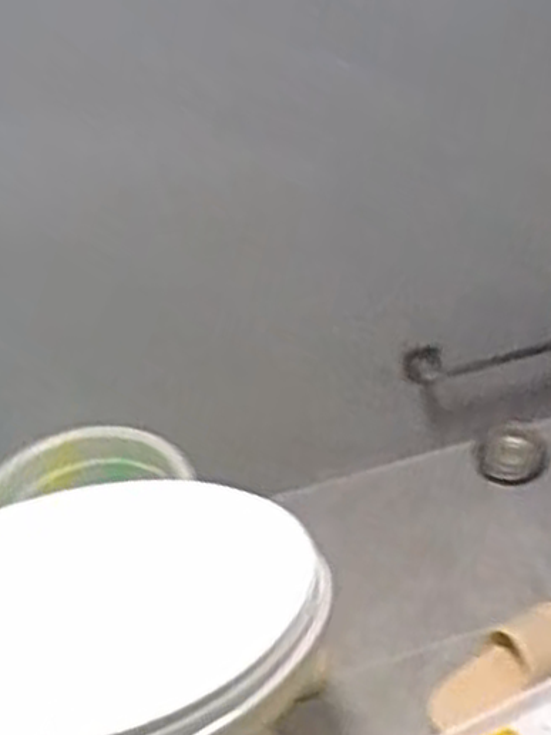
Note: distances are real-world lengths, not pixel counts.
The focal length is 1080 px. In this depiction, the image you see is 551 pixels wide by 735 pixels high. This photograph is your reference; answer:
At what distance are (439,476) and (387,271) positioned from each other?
0.348 m

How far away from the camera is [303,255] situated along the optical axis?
165.1 cm

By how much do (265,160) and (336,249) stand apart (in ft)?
0.540

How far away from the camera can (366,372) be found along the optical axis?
5.639ft

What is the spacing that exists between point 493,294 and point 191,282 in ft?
1.539

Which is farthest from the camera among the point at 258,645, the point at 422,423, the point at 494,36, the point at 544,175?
the point at 422,423

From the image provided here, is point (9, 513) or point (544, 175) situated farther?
point (544, 175)

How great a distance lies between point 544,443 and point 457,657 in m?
0.410

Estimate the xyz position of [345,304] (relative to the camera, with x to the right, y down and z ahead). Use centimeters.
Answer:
(10.8, -9.5, 166.3)

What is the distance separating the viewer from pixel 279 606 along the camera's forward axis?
117.4 centimetres

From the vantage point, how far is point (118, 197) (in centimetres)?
167.3

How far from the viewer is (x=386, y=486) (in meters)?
1.716

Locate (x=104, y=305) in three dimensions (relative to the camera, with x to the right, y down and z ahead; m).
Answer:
(-0.268, -0.095, 1.776)

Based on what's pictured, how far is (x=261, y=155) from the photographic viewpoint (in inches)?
61.75

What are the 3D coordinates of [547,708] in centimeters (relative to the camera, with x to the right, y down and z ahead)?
(35.4, 44.5, 135.8)

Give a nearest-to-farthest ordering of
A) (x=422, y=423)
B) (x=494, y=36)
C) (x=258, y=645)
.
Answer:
1. (x=258, y=645)
2. (x=494, y=36)
3. (x=422, y=423)

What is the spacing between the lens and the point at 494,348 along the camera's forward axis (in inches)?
65.31

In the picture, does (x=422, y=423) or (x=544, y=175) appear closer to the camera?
(x=544, y=175)

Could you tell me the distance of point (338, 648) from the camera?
1478 mm

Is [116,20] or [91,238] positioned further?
[91,238]

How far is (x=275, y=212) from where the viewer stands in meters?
1.621

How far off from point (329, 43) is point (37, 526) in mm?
713

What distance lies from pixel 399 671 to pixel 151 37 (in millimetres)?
911
